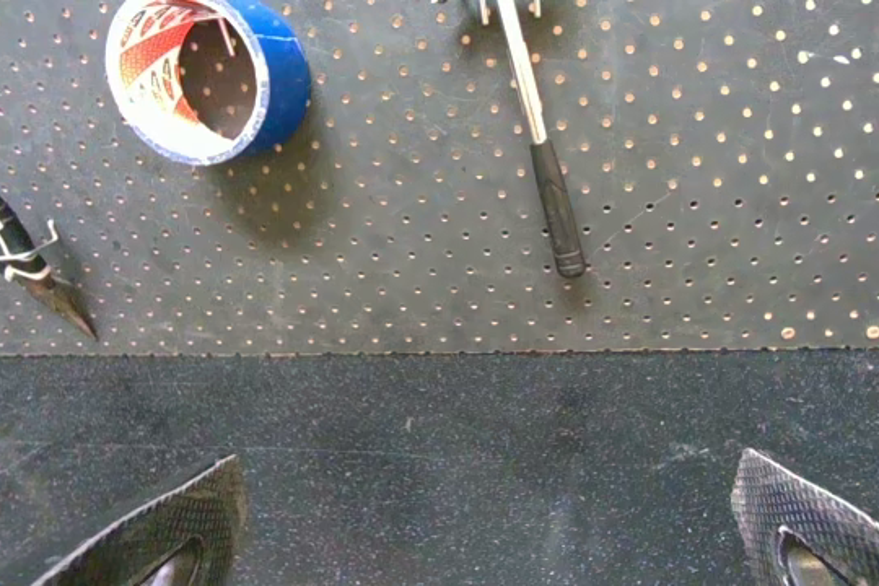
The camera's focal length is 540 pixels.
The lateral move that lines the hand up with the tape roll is 18 centimeters to the left.
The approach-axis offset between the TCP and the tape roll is 27 centimeters.
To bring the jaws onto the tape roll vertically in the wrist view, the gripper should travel 6 centimeters up.
